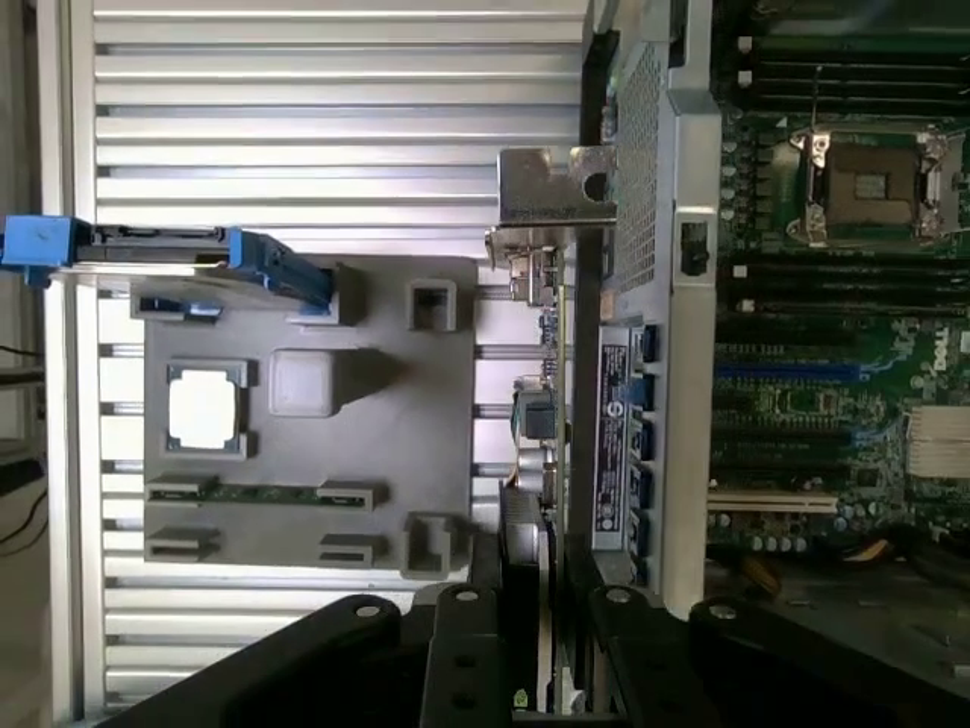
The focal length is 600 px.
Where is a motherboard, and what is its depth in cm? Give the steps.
Location: (840, 439)
Edge pixels: (838, 549), (847, 36)
Size in pixels = sqrt((847 - 838)^2 + (549 - 36)^2) = 513 px
Physical size ≈ 31.5 cm
Depth = focal length * physical size / size in pixels = 600 * 31.5 / 513 = 36.8 cm
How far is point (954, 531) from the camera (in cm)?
36.7
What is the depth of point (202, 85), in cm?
39.6
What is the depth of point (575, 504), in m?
0.381
